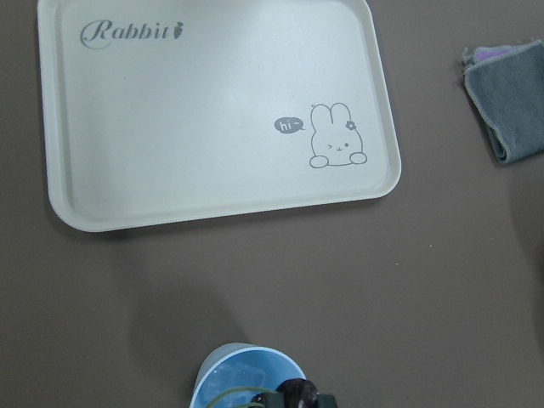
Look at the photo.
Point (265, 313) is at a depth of 33 cm.
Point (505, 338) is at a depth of 39 cm.
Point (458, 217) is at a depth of 40 cm.
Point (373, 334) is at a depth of 36 cm.
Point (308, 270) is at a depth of 35 cm.
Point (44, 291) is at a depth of 29 cm.
